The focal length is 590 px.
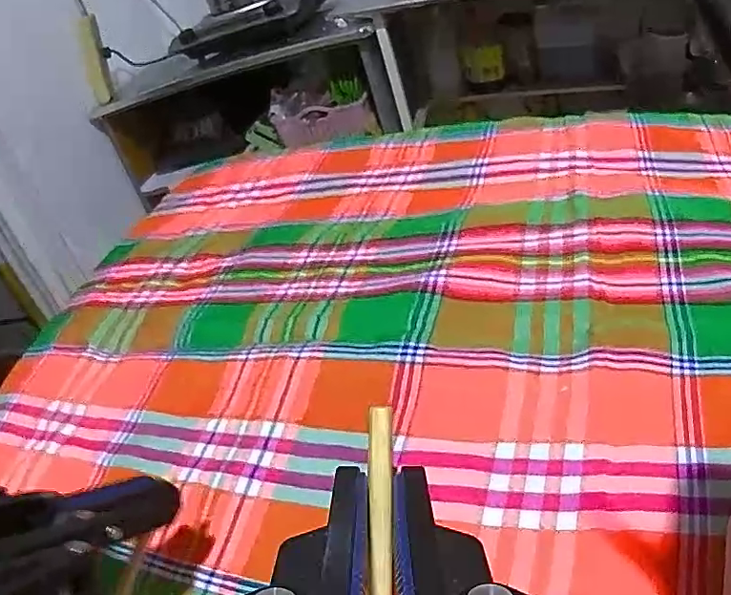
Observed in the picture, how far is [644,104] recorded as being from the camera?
123.0 centimetres

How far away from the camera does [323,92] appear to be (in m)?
1.252

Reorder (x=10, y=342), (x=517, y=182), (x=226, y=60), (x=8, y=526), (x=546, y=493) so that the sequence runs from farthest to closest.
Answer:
(x=10, y=342), (x=226, y=60), (x=517, y=182), (x=546, y=493), (x=8, y=526)

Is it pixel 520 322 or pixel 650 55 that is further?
pixel 650 55

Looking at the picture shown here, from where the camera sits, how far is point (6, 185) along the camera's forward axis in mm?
1113

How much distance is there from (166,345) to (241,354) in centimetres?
6.9

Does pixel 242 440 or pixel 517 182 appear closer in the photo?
pixel 242 440

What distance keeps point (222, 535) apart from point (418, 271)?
7.44 inches

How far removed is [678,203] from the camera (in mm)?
338

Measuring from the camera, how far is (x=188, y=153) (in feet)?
4.772

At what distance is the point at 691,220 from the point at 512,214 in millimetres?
118

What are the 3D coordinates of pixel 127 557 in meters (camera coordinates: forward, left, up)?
(0.252, 0.118, -0.126)

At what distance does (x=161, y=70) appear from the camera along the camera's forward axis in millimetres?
1346

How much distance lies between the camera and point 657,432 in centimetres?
23.0

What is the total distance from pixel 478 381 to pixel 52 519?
0.198m

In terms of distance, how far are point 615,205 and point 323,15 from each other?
1.070 m

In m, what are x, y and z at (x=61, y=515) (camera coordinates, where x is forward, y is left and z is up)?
(0.171, 0.104, -0.072)

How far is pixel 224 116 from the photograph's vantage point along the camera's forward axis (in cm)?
142.8

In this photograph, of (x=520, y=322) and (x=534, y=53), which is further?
(x=534, y=53)

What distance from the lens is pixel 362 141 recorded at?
570 millimetres

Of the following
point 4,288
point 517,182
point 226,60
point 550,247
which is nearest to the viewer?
point 550,247

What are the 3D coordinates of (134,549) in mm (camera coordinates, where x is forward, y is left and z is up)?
(255, 115, -122)

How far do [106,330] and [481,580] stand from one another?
1.283 feet
